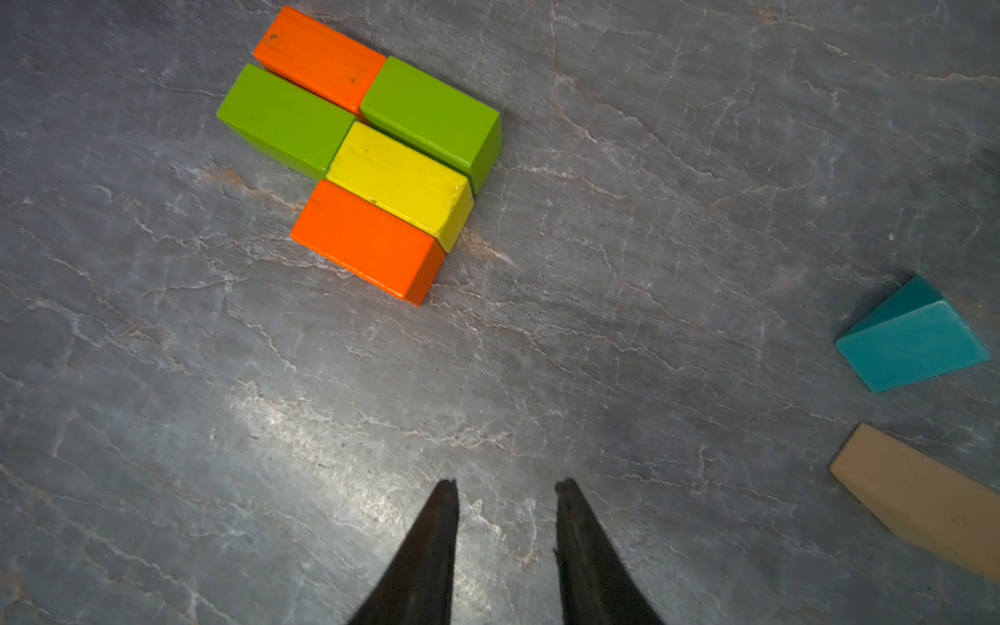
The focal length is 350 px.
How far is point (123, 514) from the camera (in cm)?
16.9
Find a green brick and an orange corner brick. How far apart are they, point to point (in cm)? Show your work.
Green brick: pixel (286, 120), depth ≈ 16.5 cm
Orange corner brick: pixel (345, 228), depth ≈ 15.7 cm
Offset across the image ≈ 5.8 cm
Depth offset = 16.5 - 15.7 = 0.8 cm
Straight-line distance = √(offset across the image² + depth offset²) = √(5.8² + 0.8²) = 5.9 cm
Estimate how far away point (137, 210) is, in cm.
19.1
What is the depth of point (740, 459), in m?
0.172
